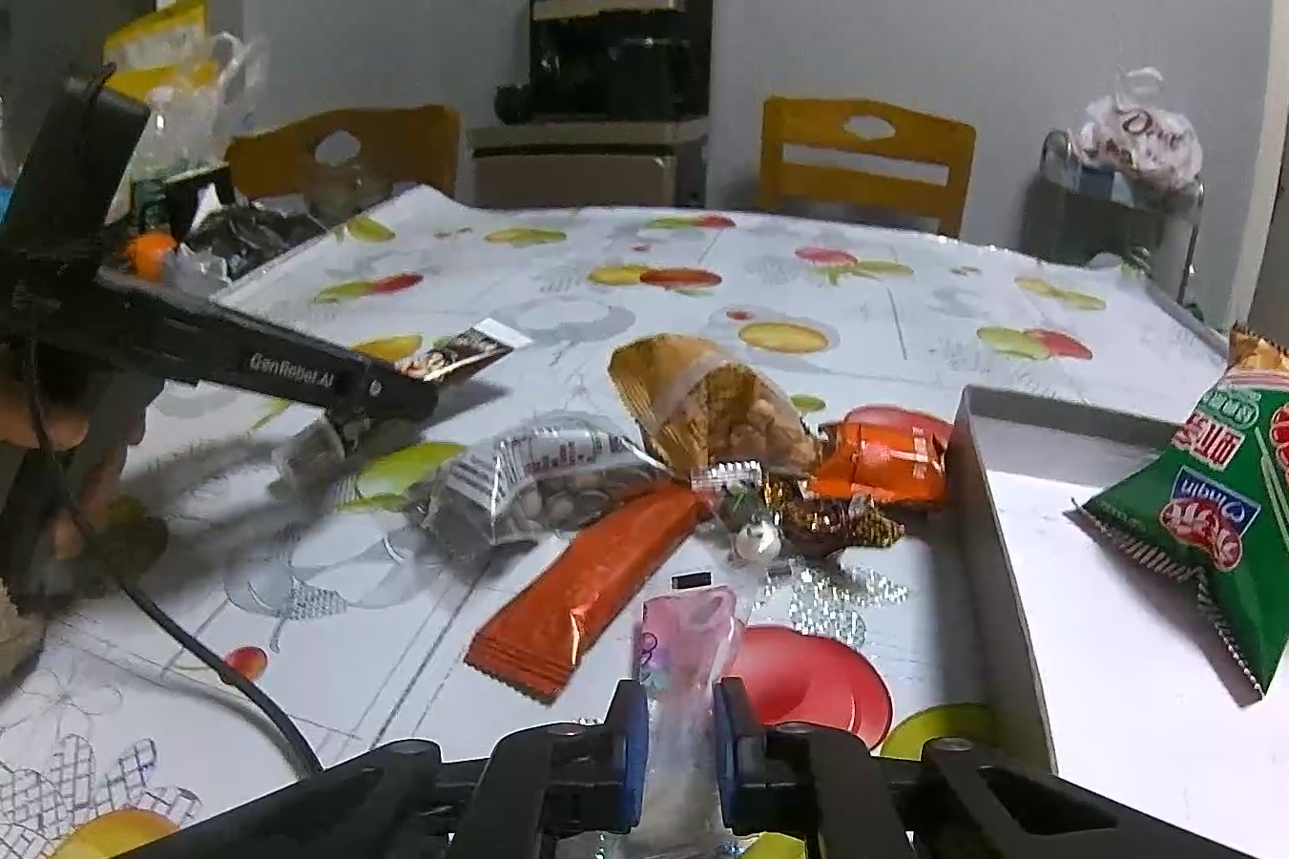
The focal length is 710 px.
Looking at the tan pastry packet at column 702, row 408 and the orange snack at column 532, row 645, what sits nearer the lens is the orange snack.
